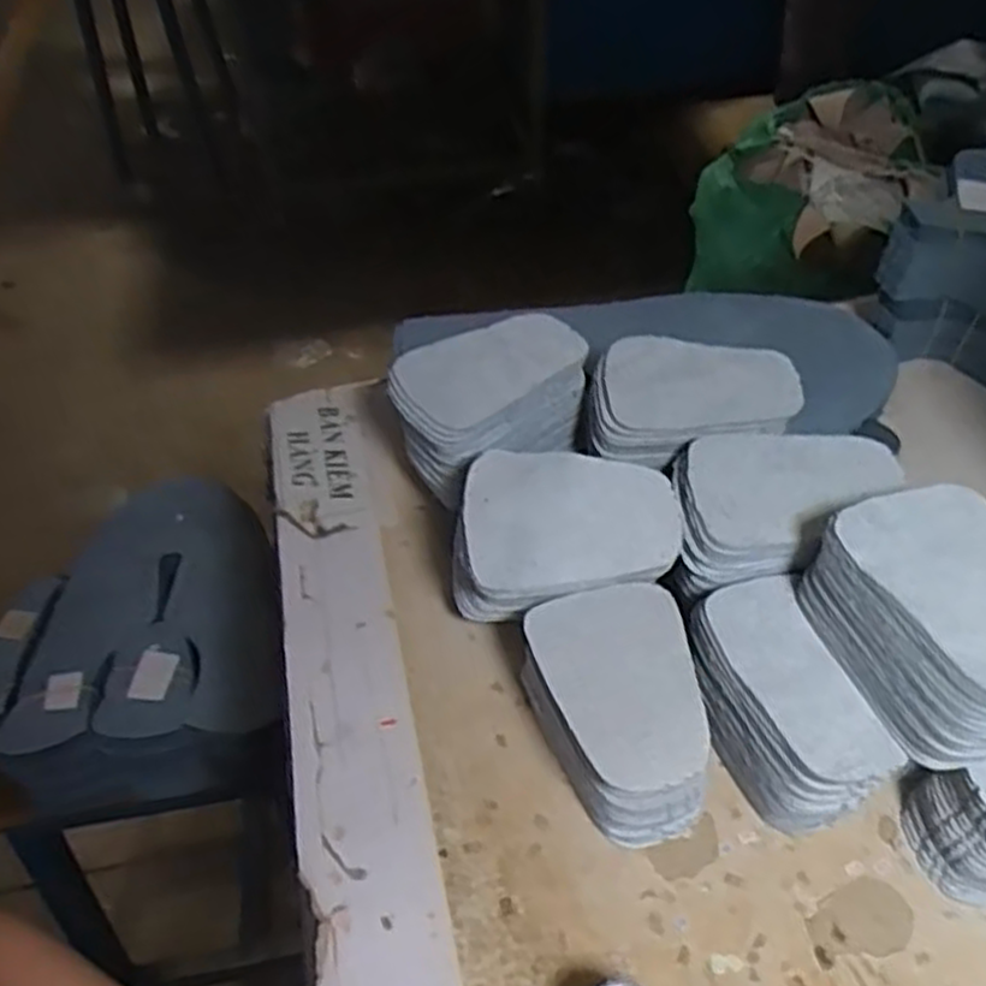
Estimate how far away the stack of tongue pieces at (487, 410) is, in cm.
47.5
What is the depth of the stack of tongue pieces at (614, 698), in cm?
38.7
